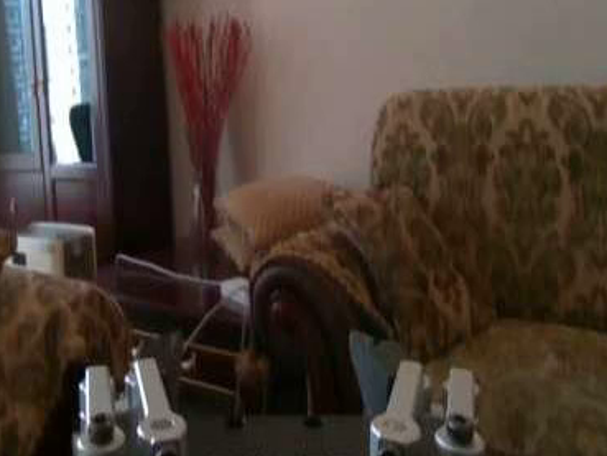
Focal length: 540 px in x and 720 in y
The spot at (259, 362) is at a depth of 1.48 m.
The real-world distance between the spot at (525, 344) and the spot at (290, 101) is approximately 1.25 m.
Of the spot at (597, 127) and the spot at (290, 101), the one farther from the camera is the spot at (290, 101).
